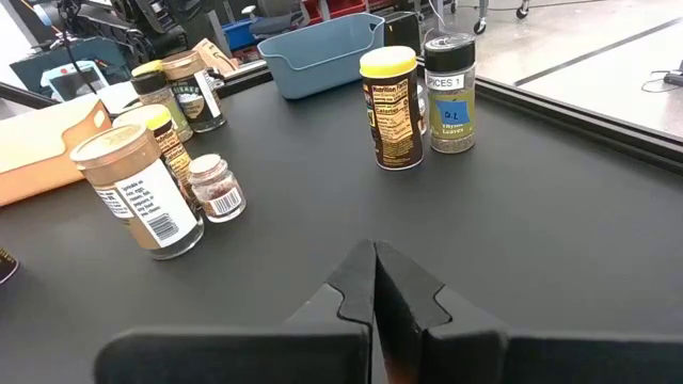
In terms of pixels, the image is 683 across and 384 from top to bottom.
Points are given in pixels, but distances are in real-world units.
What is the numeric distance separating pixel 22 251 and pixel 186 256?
0.229 metres

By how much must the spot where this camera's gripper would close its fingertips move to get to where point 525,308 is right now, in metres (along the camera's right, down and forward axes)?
(0.097, 0.050, 0.093)

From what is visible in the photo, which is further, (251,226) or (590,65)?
(590,65)

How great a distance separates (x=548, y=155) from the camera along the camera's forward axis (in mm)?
308

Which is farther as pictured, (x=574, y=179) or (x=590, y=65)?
(x=590, y=65)

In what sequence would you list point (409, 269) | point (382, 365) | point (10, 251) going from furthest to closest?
1. point (10, 251)
2. point (382, 365)
3. point (409, 269)

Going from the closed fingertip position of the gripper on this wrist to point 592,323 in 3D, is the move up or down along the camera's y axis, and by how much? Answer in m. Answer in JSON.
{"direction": "down", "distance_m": 0.053}

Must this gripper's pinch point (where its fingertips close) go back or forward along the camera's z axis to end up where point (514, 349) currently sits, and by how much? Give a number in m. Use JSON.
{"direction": "back", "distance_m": 0.074}

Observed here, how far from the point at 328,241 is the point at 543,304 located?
0.157 m

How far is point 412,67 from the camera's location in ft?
0.972

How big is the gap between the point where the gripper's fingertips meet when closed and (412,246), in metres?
0.159

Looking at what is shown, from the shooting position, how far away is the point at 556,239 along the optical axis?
0.772 feet

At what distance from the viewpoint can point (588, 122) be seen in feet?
1.029

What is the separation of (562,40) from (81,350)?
139.56 inches

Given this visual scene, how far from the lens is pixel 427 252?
25.3cm

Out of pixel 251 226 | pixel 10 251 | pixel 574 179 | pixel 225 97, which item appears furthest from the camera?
pixel 225 97

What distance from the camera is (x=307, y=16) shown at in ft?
11.182

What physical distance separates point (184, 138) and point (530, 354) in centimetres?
56.4

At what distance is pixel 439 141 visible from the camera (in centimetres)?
34.7

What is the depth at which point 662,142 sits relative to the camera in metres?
0.269

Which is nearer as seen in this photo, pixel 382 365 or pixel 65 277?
pixel 382 365

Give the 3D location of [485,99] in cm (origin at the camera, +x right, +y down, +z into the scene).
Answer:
(17.4, -11.3, 41.9)

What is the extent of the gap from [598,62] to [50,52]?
3.549 meters

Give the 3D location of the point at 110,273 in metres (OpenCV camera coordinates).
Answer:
(-0.214, 0.075, 0.316)

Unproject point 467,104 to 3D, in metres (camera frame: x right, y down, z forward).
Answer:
(0.115, -0.082, 0.317)

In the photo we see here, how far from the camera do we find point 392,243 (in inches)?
10.53

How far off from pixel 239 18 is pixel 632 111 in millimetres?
3369
